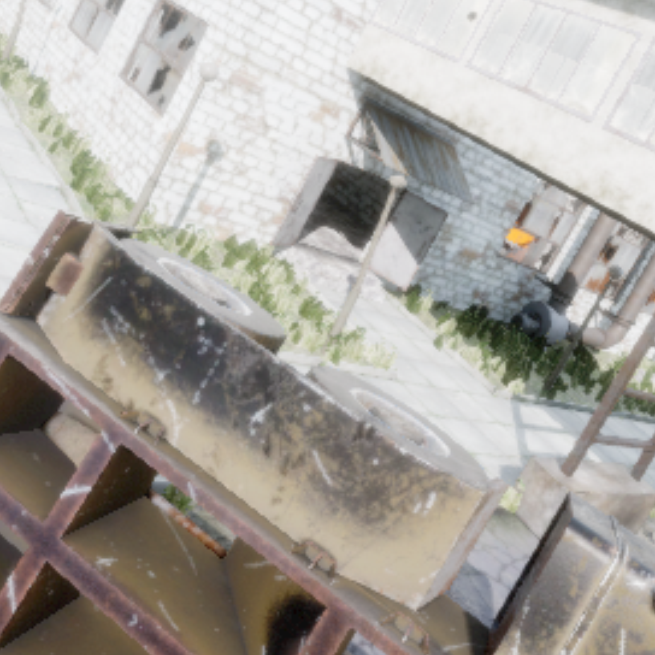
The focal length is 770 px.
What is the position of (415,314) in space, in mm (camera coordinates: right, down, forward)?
(2168, -446, 18733)

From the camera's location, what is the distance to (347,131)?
54.2 feet

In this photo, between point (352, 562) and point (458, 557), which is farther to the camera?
point (458, 557)

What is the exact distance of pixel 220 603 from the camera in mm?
4672

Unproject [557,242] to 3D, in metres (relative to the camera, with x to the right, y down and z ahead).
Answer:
(7.43, -2.84, 24.17)

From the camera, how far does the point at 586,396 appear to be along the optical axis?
2021 cm

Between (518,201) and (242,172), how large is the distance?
8.75 meters

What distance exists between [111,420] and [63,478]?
844 millimetres

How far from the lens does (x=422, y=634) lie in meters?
3.97

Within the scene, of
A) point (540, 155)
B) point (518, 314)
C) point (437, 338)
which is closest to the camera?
point (540, 155)

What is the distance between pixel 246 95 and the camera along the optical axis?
14.8 meters

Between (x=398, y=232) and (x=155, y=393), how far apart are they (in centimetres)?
1468

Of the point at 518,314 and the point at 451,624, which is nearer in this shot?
the point at 451,624

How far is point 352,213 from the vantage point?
24638mm

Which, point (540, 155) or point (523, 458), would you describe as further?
point (523, 458)

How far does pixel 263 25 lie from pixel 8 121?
6.21 m

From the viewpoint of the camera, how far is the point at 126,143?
53.6 feet

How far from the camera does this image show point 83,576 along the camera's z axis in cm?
431

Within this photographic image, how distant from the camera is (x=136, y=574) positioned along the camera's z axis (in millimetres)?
4460

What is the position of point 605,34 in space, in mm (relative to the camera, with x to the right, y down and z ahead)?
(5810, -6103, 14842)

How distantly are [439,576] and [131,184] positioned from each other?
1305 centimetres

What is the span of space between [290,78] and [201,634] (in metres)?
12.6

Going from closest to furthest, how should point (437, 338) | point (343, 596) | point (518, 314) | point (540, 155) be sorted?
1. point (343, 596)
2. point (540, 155)
3. point (437, 338)
4. point (518, 314)
